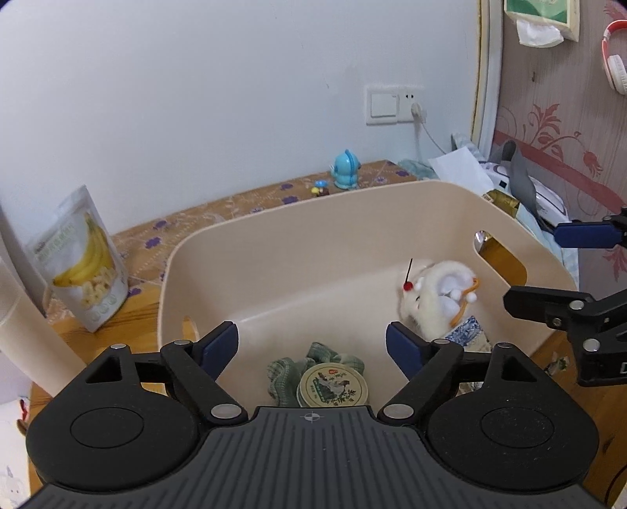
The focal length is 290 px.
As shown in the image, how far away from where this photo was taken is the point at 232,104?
443mm

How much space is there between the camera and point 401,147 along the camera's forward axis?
64.9cm

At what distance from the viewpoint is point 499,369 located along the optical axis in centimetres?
7.0

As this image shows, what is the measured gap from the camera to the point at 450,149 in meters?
0.725

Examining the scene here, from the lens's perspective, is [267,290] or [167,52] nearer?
[267,290]

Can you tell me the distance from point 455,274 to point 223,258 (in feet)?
0.755

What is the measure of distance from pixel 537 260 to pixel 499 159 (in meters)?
0.505

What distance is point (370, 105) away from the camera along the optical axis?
0.549 metres

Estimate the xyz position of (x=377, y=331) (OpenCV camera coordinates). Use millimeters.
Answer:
(65, 75, 280)

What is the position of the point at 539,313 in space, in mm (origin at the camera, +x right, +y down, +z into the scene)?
(110, 28, 108)

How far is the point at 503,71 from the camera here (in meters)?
0.544

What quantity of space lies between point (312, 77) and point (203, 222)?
331mm

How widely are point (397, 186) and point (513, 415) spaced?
0.838 ft

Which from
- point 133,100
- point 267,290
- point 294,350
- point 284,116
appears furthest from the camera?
point 284,116

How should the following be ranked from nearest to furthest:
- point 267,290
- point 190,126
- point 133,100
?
1. point 267,290
2. point 133,100
3. point 190,126

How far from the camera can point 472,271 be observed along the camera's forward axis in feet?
0.909

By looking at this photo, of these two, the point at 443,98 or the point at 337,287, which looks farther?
the point at 443,98

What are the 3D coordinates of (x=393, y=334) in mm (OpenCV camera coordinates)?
(38, 37, 130)

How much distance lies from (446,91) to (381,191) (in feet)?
1.828

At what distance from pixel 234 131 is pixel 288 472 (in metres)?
0.522

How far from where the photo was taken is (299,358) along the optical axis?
0.264 metres

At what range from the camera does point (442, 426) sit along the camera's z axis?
5.2cm

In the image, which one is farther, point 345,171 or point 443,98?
point 443,98
